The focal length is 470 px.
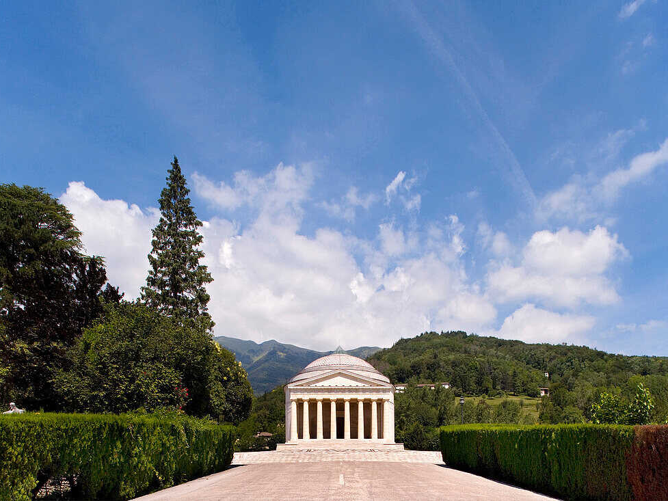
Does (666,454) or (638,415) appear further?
(638,415)

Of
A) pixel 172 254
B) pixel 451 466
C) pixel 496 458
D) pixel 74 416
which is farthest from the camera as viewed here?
pixel 172 254

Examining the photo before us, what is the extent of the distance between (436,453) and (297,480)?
85.7 feet

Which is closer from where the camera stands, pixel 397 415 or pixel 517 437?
pixel 517 437

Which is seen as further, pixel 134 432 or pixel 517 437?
pixel 517 437

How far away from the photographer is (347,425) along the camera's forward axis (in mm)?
58095

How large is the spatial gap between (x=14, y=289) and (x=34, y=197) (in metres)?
25.2

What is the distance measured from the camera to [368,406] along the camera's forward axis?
6726 cm

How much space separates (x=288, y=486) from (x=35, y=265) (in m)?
23.9

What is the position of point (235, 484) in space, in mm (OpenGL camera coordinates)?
(-4083, -9692, -19286)

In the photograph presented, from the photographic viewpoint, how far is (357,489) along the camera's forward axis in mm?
16532

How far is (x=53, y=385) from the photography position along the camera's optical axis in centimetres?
2292

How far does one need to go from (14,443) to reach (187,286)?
31.4 m

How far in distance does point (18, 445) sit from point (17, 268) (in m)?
33.0

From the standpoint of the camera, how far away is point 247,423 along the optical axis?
211 feet

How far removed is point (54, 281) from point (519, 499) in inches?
974

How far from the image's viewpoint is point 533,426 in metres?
21.6

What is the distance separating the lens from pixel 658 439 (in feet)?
45.7

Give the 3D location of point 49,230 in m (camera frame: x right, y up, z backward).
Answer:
(-25.99, 1.81, -42.47)

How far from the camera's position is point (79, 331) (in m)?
26.1

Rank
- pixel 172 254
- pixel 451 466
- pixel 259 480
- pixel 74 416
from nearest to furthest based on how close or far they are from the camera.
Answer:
pixel 74 416
pixel 259 480
pixel 451 466
pixel 172 254

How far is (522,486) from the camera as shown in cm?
2149

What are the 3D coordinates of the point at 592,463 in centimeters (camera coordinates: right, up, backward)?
(924, -761, -1668)
